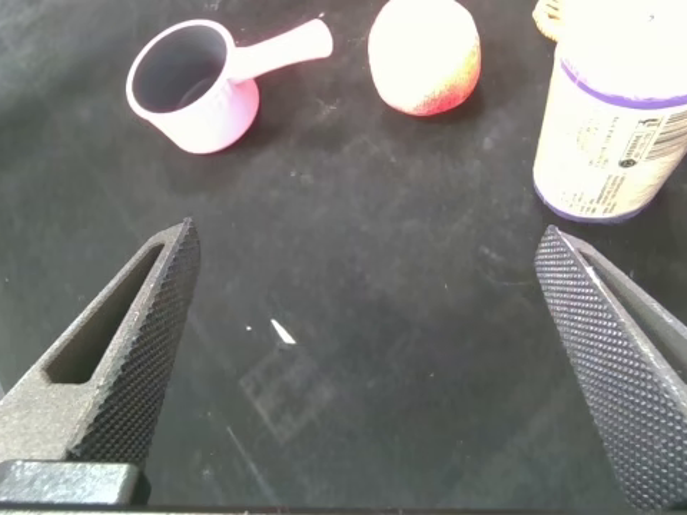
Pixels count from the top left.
### Camera-to-spot at pixel (x=215, y=199) range? Tell me briefly.
35.2 centimetres from the camera.

### How much more remote from the camera is the spot at pixel (x=355, y=395) than the spot at pixel (x=660, y=49)? Tell me briefly.
About 10.1 centimetres further away.

### How far is the spot at pixel (x=42, y=479) from me, looking through this camera? Tell me briefly.
Around 6.4 centimetres.

### I'm trying to tell which is farther from the camera, the spot at pixel (x=367, y=25) or the spot at pixel (x=560, y=385). Tell me briefly.
The spot at pixel (x=367, y=25) lies farther out.

